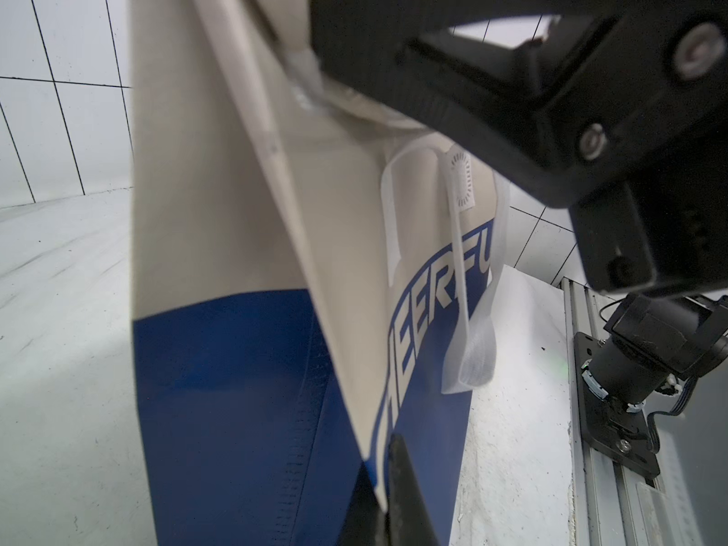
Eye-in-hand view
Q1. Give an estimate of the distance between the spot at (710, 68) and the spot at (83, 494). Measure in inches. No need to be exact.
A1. 12

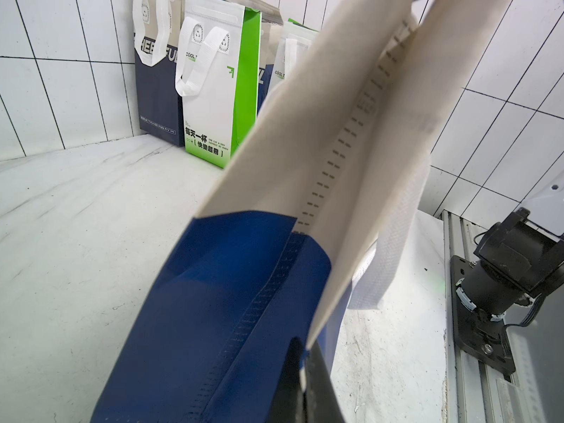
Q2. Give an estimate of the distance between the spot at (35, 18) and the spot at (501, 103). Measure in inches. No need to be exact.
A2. 33

